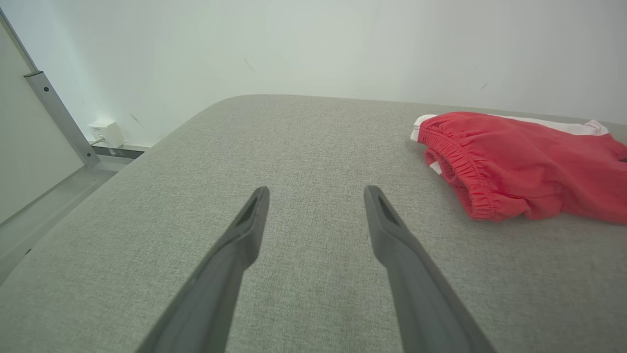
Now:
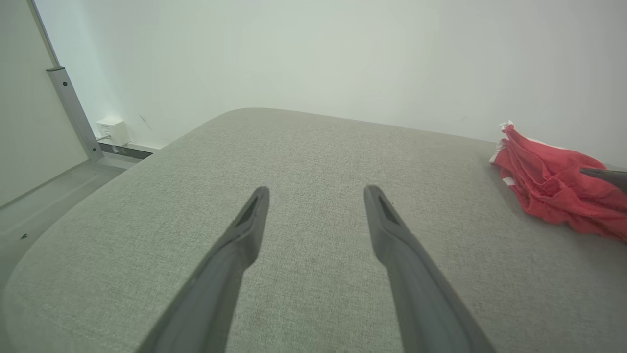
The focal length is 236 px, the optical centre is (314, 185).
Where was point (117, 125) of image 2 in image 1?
[110, 126]
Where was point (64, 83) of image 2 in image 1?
[46, 88]
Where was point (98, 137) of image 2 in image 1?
[91, 141]
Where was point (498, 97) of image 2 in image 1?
[522, 58]
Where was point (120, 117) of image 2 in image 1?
[111, 118]
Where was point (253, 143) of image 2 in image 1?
[242, 138]
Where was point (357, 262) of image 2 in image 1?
[372, 288]
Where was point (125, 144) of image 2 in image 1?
[121, 145]
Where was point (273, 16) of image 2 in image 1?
out of view
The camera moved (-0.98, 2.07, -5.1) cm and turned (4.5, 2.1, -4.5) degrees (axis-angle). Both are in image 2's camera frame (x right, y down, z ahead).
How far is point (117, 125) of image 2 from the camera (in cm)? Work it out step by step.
Match in image 1: (110, 126)
Lens distortion: too large to triangulate
Estimated depth ≈ 87.0 cm
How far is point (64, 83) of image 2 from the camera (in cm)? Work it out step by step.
Match in image 1: (46, 88)
Lens distortion: too large to triangulate
Estimated depth ≈ 64.8 cm
